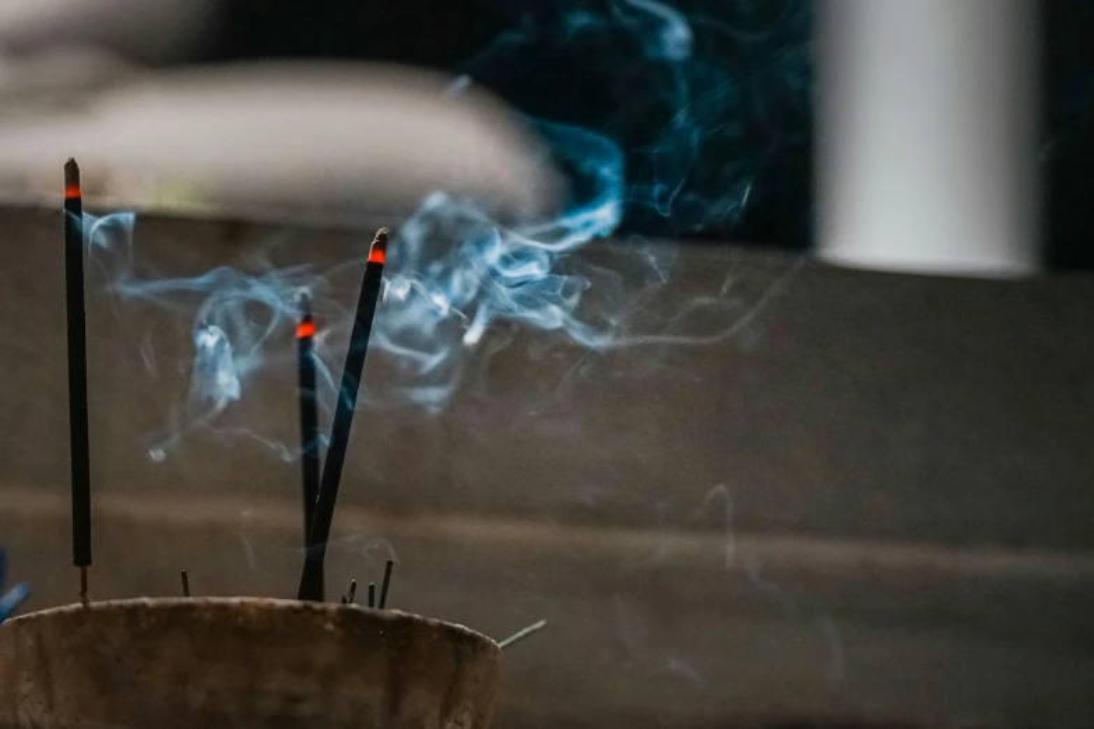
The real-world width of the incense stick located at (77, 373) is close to 0.4 cm.
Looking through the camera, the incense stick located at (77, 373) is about 51.3 cm away.
